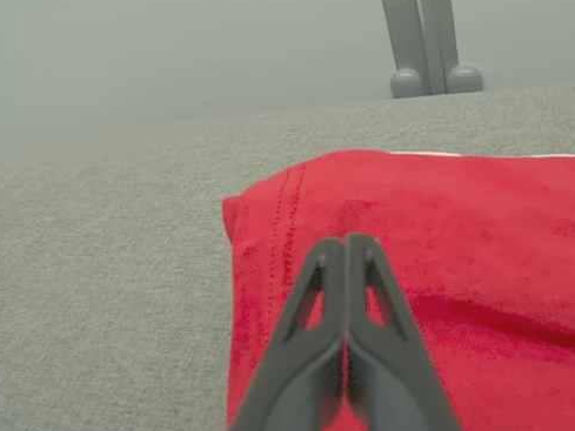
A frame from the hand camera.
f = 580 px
* **folded red garment position in the image:** [573, 316]
* **sensor-to-spot at [232, 129] distance (m):** 0.426
